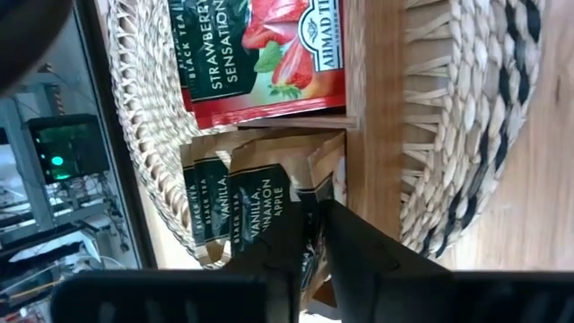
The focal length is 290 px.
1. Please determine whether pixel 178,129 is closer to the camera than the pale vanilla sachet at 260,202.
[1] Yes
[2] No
2
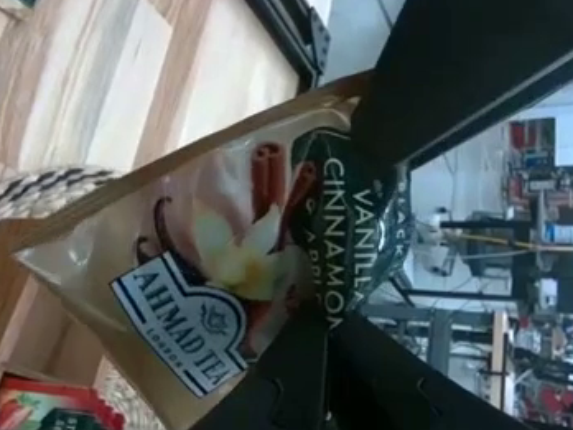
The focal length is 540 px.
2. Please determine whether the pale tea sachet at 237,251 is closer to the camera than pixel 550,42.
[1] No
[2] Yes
1
